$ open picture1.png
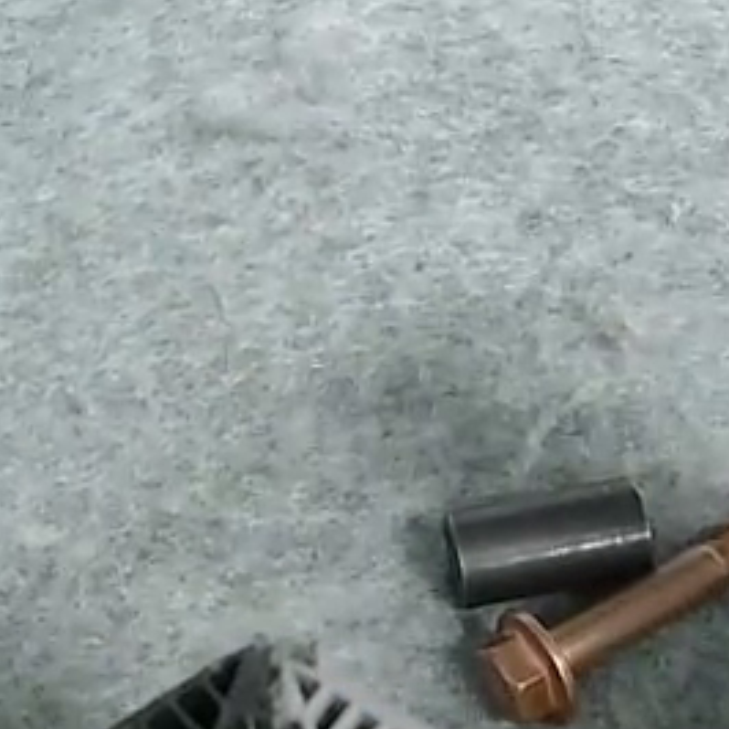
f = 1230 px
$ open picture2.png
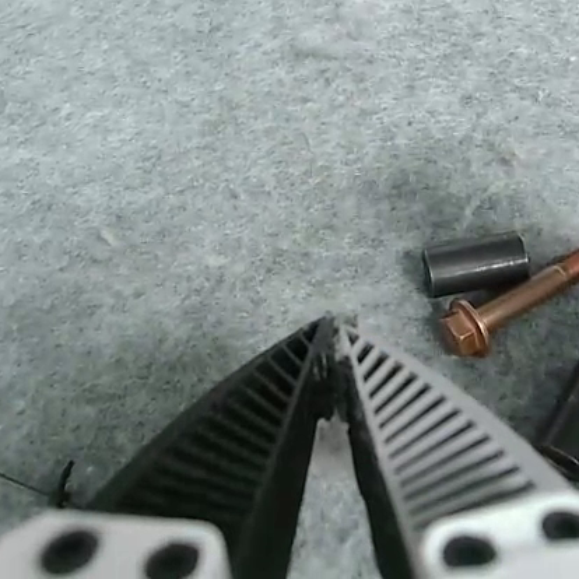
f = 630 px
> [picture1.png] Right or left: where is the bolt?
Right
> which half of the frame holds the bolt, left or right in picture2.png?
Right
